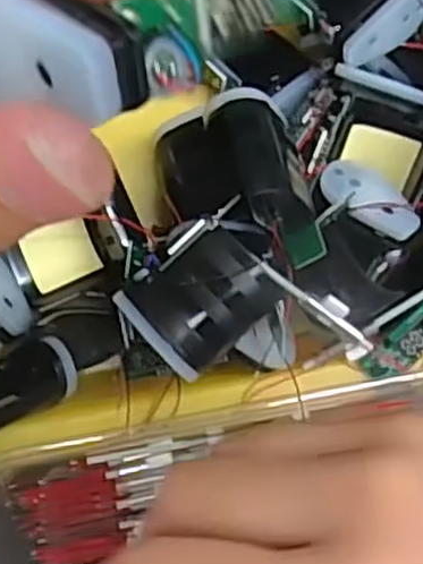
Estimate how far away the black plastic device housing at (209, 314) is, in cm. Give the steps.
Endpoints: (147, 344), (250, 253)
Real span ≈ 4.4 cm
Apparent span = sqrt((250 - 147)^2 + (344 - 253)^2) = 137 px
Focal length ≈ 800 px
Depth = focal length * real span / apparent span = 800 * 4.4 / 137 = 25.7 cm
